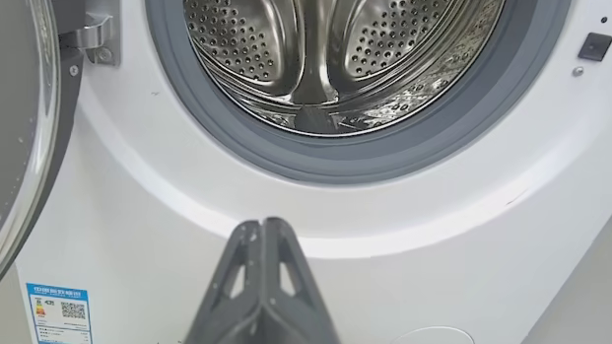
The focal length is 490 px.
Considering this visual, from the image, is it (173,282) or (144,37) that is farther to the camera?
(173,282)

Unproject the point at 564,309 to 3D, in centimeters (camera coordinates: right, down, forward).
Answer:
(46.7, 25.1, 88.7)

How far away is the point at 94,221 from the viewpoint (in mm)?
480

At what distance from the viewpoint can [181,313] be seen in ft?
1.833

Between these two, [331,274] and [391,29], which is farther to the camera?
[391,29]

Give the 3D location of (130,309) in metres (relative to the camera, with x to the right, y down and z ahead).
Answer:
(-0.209, 0.163, 0.552)

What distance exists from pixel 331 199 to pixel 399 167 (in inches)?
2.98

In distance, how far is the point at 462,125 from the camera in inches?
18.60

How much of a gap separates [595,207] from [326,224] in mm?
275

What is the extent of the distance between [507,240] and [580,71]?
0.597ft

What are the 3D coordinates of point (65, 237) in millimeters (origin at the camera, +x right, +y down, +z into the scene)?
(-254, 69, 490)

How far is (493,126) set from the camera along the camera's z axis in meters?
0.477

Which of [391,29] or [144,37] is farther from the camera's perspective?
[391,29]

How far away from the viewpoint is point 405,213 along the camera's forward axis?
0.518 meters

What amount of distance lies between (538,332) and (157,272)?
0.657 m

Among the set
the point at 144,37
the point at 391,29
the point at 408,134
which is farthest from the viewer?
the point at 391,29

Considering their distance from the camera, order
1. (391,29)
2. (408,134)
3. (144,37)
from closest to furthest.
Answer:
(144,37)
(408,134)
(391,29)

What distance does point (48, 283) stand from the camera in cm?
52.4

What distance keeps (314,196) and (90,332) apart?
0.334 meters

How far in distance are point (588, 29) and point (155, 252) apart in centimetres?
45.8

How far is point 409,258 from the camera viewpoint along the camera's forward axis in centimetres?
53.1

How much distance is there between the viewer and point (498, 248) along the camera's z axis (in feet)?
1.742

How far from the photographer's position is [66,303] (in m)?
0.543
